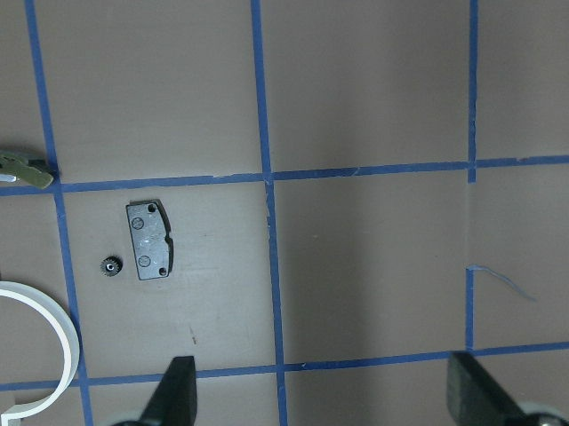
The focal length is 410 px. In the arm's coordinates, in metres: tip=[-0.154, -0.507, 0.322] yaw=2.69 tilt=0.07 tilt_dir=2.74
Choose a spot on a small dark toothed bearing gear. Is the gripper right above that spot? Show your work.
Small dark toothed bearing gear: at (111, 265)
Going straight down, the gripper lands at: (281, 232)
Error right in the picture ~ -0.198 m
Error up in the picture ~ -0.030 m
Picture right, in the arm's axes = (cos(yaw), sin(yaw)) = (cos(2.69), sin(2.69)) = (-0.900, 0.436)
Picture up, in the arm's axes = (-sin(yaw), cos(yaw)) = (-0.436, -0.900)
Move = error right * picture right + error up * picture up = -0.198 * (-0.900, 0.436) + (-0.030) * (-0.436, -0.900) = (0.191, -0.059) m
Goal = tip + move = (-0.154, -0.507) + (0.191, -0.059) = (0.037, -0.566) m
Length of the move = sqrt(0.191**2 + (-0.059)**2) = 0.200 m
Lined up (within 0.02 m)? 0.200 >= 0.02, so no
